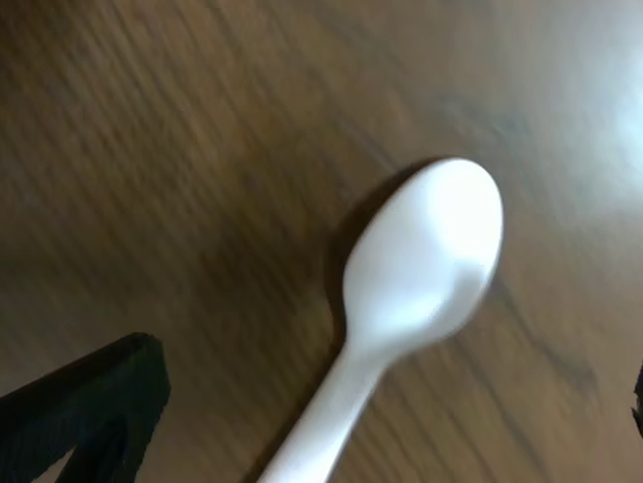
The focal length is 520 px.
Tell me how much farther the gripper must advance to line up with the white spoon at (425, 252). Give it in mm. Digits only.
39
